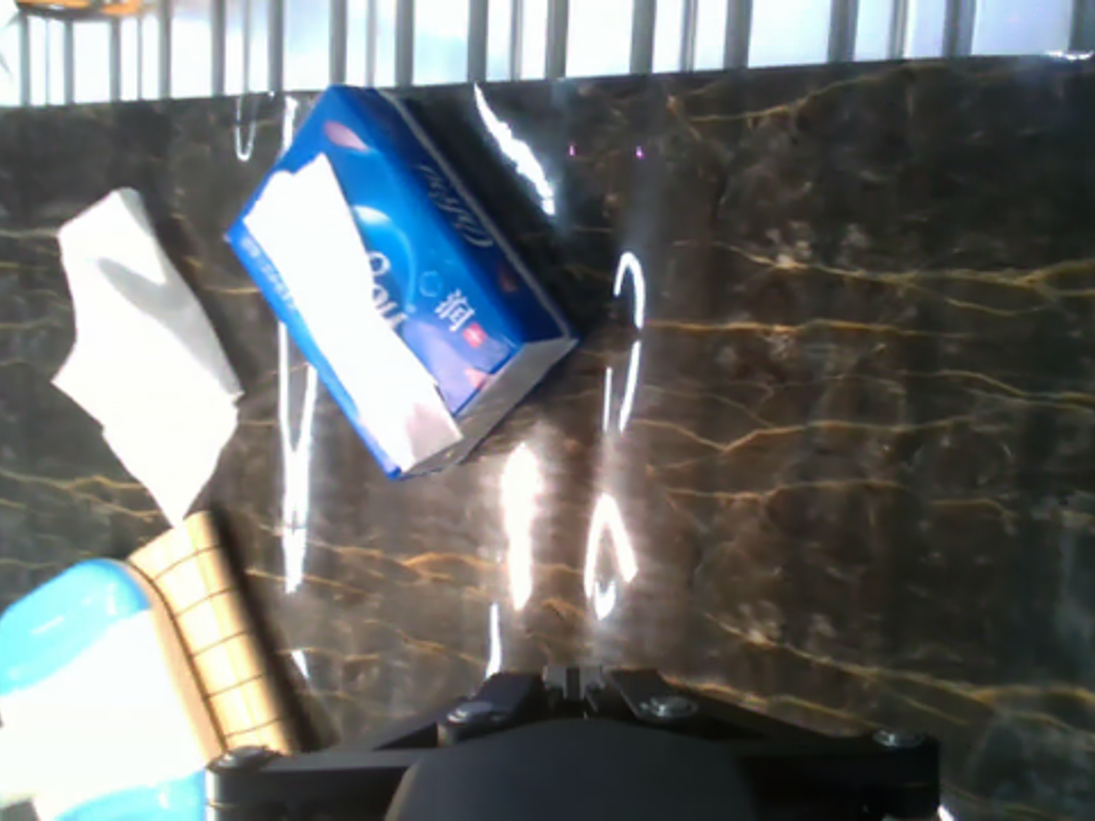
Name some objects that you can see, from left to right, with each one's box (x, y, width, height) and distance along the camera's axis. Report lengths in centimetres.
white tissue: [52, 189, 190, 336], 54.4 cm
blue tissue pack: [226, 87, 351, 392], 40.2 cm
white tissue: [244, 153, 219, 319], 43.4 cm

